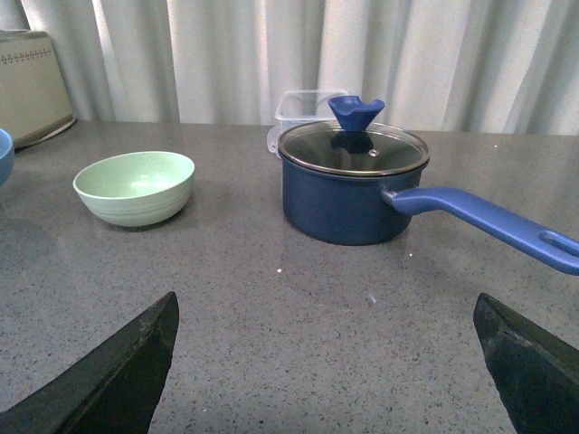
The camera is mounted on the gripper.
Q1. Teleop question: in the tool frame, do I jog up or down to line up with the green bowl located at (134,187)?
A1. down

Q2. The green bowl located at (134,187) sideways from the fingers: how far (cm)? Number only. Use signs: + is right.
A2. -21.4

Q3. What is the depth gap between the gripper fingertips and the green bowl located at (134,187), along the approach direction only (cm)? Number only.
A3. 35.5

